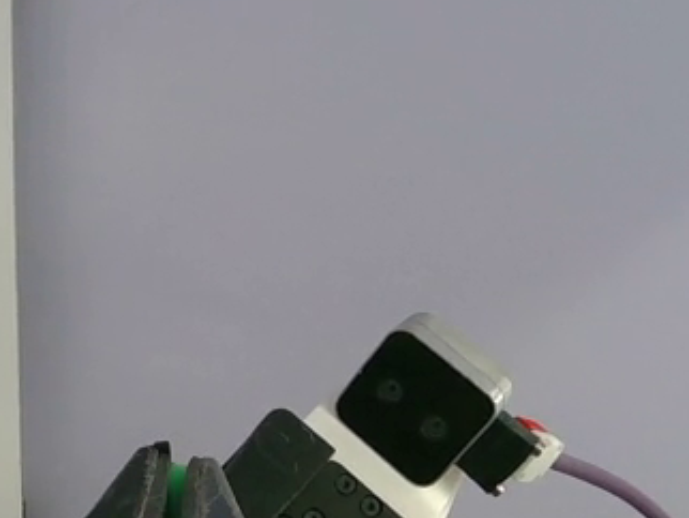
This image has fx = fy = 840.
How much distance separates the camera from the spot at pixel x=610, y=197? ~29.7 inches.
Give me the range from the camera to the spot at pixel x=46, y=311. ~34.6 inches.
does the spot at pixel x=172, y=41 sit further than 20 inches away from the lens Yes.
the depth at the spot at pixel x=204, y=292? ~33.1 inches.
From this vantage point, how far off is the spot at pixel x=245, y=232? ~33.1 inches.
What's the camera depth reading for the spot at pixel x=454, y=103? ~31.8 inches.
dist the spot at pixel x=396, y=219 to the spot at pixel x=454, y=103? ~4.5 inches.
